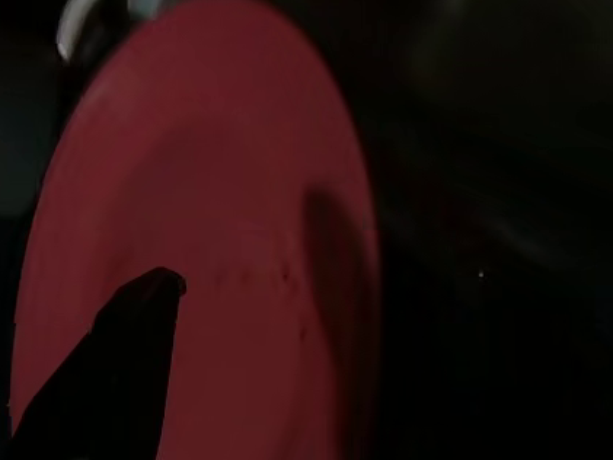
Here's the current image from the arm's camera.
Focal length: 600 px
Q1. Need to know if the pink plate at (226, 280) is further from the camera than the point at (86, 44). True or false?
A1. false

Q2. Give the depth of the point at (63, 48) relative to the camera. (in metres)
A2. That's 0.321 metres.

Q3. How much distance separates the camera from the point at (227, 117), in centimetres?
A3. Close to 18.8 centimetres.

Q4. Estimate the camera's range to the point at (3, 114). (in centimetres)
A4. I'd say 29.2 centimetres.

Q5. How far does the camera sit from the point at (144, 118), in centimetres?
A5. The camera is 22.5 centimetres from the point at (144, 118).

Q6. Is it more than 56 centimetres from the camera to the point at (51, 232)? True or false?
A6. false

